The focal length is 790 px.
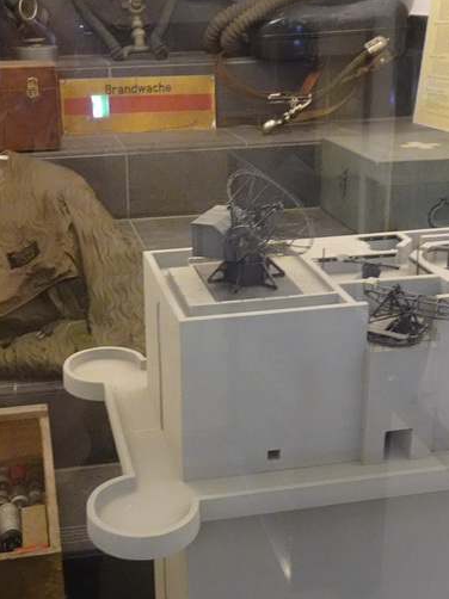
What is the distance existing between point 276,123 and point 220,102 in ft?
0.38

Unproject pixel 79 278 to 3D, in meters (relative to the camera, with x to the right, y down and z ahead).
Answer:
(-0.29, -0.04, 1.54)

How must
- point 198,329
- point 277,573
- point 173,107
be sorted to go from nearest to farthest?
point 198,329 < point 277,573 < point 173,107

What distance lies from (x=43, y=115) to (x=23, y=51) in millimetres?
127

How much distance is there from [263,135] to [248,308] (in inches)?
29.7

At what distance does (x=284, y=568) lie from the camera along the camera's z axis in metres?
0.93

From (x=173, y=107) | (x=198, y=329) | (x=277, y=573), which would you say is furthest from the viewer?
(x=173, y=107)

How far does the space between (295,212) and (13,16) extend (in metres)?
0.67

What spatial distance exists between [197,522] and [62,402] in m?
0.75

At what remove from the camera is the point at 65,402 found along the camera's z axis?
4.88 ft

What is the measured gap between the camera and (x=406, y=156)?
58.0 inches

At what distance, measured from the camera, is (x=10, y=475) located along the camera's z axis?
143cm

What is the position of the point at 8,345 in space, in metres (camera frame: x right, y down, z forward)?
(-0.42, 0.09, 1.53)

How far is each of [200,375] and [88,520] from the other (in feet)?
0.59

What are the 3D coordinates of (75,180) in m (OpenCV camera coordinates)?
(-0.29, -0.23, 1.53)

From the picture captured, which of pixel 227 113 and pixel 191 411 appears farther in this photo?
pixel 227 113

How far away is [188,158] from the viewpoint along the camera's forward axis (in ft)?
4.82

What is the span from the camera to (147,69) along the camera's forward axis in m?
1.46

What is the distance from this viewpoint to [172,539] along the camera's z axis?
30.2 inches

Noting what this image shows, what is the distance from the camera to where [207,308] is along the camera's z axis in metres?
0.80

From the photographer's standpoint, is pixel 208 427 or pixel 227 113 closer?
pixel 208 427

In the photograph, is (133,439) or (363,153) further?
(363,153)

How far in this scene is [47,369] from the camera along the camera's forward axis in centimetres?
150
